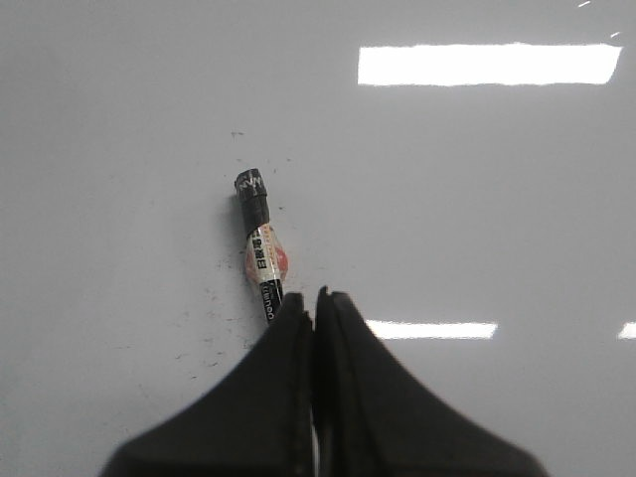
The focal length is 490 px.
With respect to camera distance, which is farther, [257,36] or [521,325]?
[257,36]

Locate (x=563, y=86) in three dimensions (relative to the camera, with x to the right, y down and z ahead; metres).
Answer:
(0.198, -0.105, 0.397)

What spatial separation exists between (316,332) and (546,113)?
13.38 inches

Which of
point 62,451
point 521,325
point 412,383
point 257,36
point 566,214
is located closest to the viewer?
point 412,383

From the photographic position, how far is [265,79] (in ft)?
1.277

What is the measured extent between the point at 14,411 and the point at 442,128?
0.359 metres

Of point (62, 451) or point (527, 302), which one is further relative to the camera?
point (527, 302)

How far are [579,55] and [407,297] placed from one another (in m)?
0.250

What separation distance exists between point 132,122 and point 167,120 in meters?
0.026

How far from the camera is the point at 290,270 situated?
0.351 metres

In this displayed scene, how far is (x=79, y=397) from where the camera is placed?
1.052ft

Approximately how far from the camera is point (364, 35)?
15.83 inches

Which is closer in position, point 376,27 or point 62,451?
point 62,451

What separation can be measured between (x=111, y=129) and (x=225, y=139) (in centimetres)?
8.6

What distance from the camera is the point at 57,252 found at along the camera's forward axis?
13.63 inches

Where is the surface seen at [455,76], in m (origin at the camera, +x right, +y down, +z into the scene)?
(0.111, -0.114, 0.396)

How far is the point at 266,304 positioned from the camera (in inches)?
12.57

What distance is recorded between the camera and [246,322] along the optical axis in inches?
13.34

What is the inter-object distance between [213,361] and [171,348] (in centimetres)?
3.0

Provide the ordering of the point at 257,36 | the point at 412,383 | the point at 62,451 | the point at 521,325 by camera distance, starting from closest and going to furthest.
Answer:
the point at 412,383, the point at 62,451, the point at 521,325, the point at 257,36

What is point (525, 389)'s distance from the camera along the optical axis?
13.14 inches

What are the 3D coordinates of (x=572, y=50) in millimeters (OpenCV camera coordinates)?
(210, -137, 406)

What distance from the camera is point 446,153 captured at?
37.9 centimetres
